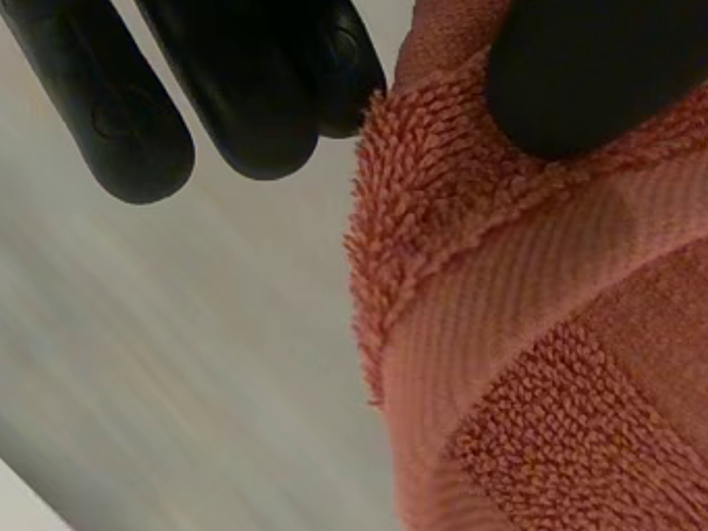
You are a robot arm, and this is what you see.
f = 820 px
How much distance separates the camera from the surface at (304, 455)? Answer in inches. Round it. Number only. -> 23
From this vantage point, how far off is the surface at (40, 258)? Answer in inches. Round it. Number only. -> 21
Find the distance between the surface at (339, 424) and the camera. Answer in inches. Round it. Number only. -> 23
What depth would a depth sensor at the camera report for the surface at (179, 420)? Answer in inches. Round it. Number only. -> 22
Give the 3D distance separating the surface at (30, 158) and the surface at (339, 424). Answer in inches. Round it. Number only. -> 11
